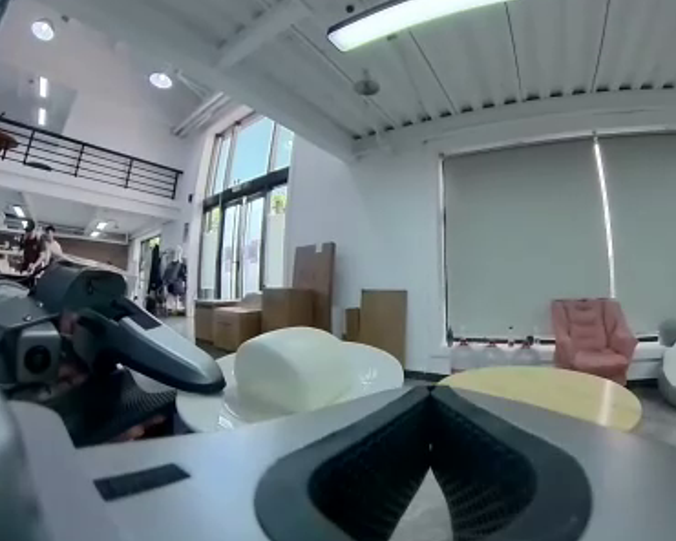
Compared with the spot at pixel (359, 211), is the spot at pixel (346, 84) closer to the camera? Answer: yes
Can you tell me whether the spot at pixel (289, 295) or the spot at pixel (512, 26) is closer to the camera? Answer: the spot at pixel (512, 26)
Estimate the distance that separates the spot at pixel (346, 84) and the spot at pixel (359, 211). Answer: about 4.9 ft
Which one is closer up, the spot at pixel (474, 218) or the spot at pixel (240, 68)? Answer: the spot at pixel (240, 68)
